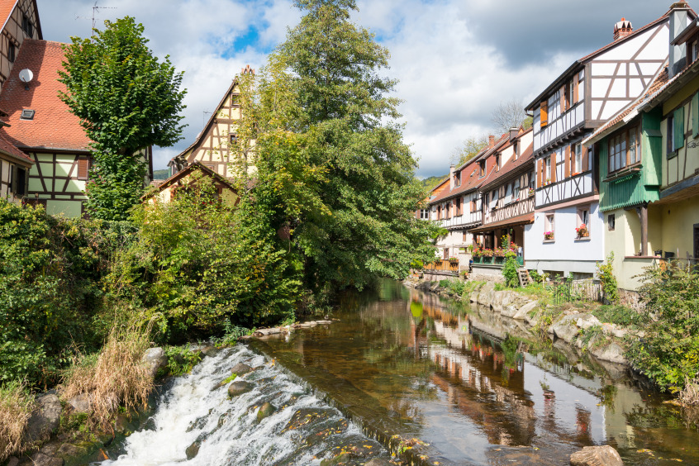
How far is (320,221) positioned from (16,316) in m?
13.0

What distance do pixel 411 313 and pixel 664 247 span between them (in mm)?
11485

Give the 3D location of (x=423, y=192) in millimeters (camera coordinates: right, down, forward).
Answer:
(4871, -2696, 33270)

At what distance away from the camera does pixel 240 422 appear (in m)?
10.00

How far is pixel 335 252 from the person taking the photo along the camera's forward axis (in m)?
23.2

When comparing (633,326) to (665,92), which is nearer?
(633,326)

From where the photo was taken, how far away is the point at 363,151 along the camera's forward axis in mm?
23373

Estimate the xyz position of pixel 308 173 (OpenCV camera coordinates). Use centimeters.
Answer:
(-162, -238, 2010)

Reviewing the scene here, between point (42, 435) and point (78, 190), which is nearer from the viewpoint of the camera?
point (42, 435)

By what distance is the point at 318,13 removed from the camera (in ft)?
82.8

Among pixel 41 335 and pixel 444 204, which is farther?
pixel 444 204

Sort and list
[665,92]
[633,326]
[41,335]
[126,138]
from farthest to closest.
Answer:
[126,138], [665,92], [633,326], [41,335]

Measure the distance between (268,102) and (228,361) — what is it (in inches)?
552

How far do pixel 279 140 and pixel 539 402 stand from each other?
1316 centimetres

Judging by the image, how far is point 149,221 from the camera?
15.6 meters

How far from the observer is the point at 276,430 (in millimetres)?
9411

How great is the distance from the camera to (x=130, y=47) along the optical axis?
835 inches

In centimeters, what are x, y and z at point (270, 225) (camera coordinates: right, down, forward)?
(-309, -28, 1991)

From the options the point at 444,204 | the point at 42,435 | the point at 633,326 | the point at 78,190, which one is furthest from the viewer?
the point at 444,204

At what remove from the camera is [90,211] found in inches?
825

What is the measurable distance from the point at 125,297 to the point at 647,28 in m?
22.8

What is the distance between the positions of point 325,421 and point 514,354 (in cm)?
821

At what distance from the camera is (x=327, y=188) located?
78.0ft
